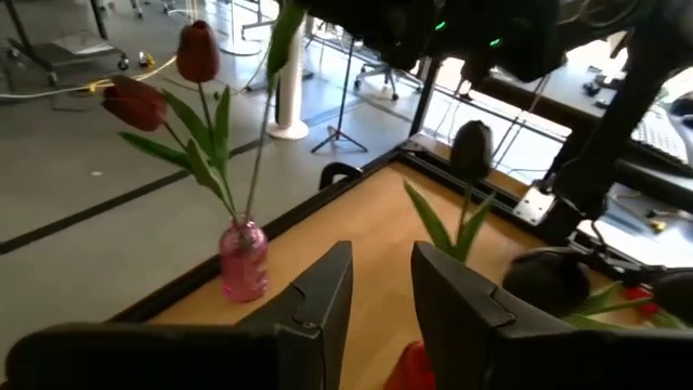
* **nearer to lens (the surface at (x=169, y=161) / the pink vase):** surface at (x=169, y=161)
